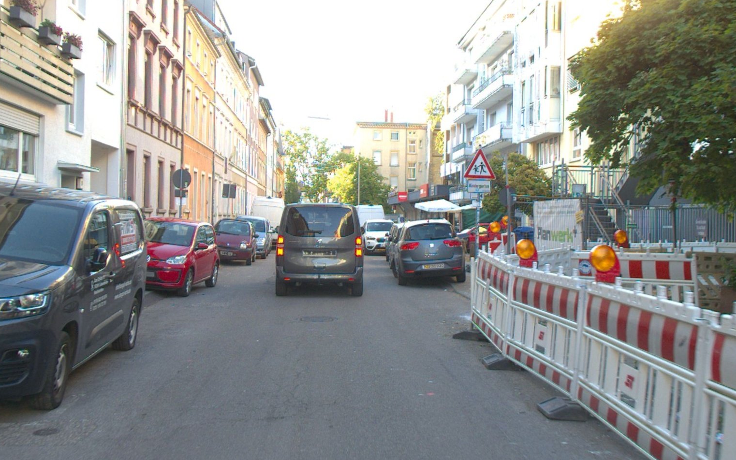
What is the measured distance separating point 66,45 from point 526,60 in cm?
2531

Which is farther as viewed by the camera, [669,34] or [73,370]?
[669,34]

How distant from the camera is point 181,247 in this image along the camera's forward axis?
15997mm

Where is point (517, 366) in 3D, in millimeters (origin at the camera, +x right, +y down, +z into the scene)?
(1626, 1425, 8608)

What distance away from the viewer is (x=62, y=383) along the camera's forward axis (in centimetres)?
654

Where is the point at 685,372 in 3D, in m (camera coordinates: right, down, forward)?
(1.91, 0.82, 4.77)

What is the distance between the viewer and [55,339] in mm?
6171

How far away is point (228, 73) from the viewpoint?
49.8m

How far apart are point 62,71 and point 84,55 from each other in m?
2.89

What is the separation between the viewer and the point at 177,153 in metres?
32.7

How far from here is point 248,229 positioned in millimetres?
27709

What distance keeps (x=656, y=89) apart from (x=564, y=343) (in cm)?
485

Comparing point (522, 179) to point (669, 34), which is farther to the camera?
point (522, 179)

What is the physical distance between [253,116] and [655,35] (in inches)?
2461

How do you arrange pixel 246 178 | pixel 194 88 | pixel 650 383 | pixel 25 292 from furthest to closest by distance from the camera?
1. pixel 246 178
2. pixel 194 88
3. pixel 25 292
4. pixel 650 383

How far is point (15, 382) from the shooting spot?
5867mm

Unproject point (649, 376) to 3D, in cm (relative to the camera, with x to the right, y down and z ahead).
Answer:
(189, 94, 535)

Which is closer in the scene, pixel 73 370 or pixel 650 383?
pixel 650 383

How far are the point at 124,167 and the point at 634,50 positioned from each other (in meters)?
16.5

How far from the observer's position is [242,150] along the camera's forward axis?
6101 cm

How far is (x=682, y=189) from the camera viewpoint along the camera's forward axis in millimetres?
12160

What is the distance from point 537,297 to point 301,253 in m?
8.14

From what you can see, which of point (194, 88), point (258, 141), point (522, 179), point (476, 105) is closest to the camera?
point (522, 179)
